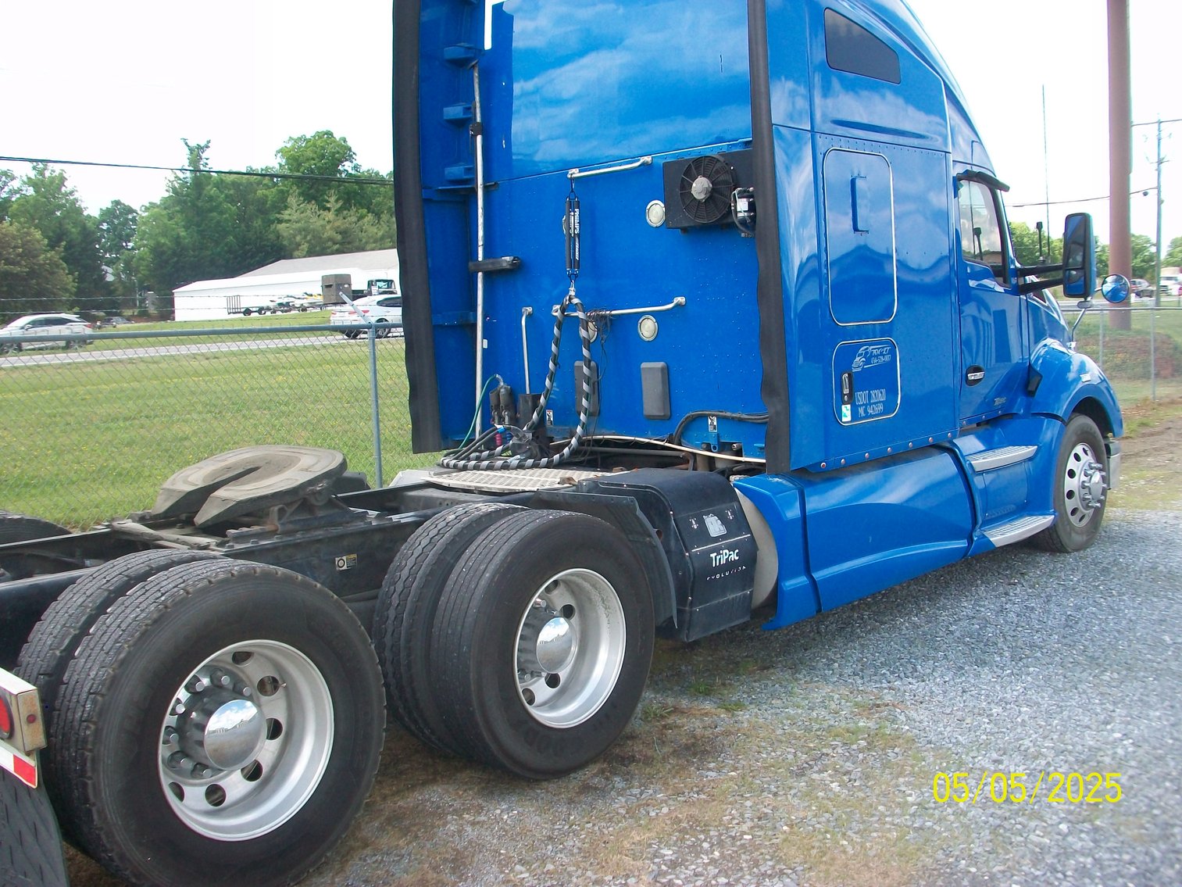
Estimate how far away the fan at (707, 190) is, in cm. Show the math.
Endpoints: (707, 155), (707, 224)
True size ≈ 33.1 cm
Size in pixels = 224 − 155 = 69 px
Focal length ≈ 1160 px
Depth = focal length × true size / size in pixels = 1160 × 33.1 / 69 = 556.5 cm
